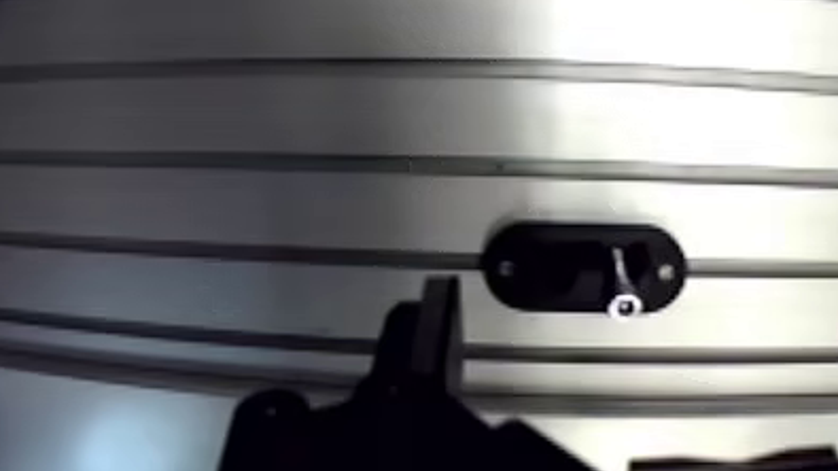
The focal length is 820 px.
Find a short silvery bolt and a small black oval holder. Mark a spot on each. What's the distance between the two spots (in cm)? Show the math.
Short silvery bolt: pixel (624, 285), depth ≈ 37.9 cm
Small black oval holder: pixel (546, 268), depth ≈ 41.0 cm
Gap in the image plane ≈ 3.6 cm
Depth gap = 41.0 − 37.9 = 3.1 cm
Total distance = √(gap in the image plane² + depth gap²) = √(3.6² + 3.1²) = 4.8 cm
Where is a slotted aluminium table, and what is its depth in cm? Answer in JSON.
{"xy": [469, 24], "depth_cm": 40.2}
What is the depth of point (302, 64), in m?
0.411
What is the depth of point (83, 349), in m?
0.439
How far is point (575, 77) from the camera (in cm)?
41.1
